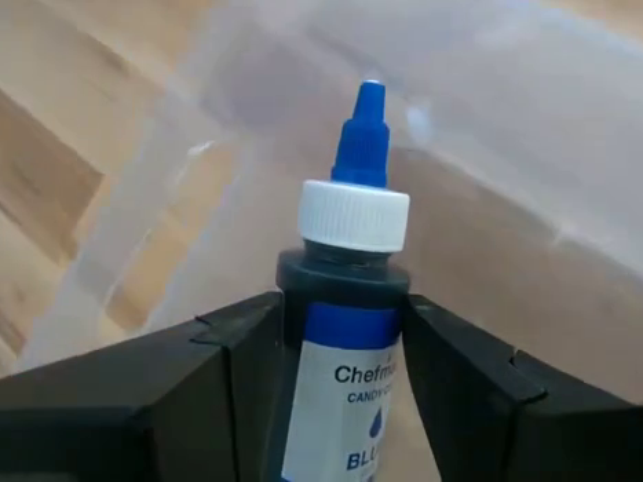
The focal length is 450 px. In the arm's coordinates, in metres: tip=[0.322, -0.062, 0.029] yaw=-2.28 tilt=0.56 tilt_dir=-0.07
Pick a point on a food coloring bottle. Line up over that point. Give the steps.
Food coloring bottle: pixel (347, 329)
Going straight down, the gripper lands at: (350, 311)
Error right in the picture ~ 0.003 m
Error up in the picture ~ -0.004 m
Picture right, in the arm's axes = (cos(yaw), sin(yaw)) = (cos(-2.28), sin(-2.28)) = (-0.651, -0.759)
Picture up, in the arm's axes = (-sin(yaw), cos(yaw)) = (0.759, -0.651)
Move = error right * picture right + error up * picture up = 0.003 * (-0.651, -0.759) + (-0.004) * (0.759, -0.651) = (-0.005, 0.000) m
New position = tip + move = (0.322, -0.062) + (-0.005, 0.000) = (0.317, -0.062) m
Distance to move = sqrt((-0.005)**2 + 0.000**2) = 0.005 m
Lined up before moving (within 0.02 m)? 0.005 < 0.02, so yes
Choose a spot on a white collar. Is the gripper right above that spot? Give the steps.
White collar: pixel (354, 218)
Going straight down, the gripper lands at: (350, 311)
Error right in the picture ~ 0.005 m
Error up in the picture ~ 0.020 m
Picture right, in the arm's axes = (cos(yaw), sin(yaw)) = (cos(-2.28), sin(-2.28)) = (-0.651, -0.759)
Picture up, in the arm's axes = (-sin(yaw), cos(yaw)) = (0.759, -0.651)
Move = error right * picture right + error up * picture up = 0.005 * (-0.651, -0.759) + 0.020 * (0.759, -0.651) = (0.012, -0.017) m
New position = tip + move = (0.322, -0.062) + (0.012, -0.017) = (0.334, -0.079) m
Distance to move = sqrt(0.012**2 + (-0.017)**2) = 0.021 m
Lined up (within 0.02 m)? 0.021 >= 0.02, so no
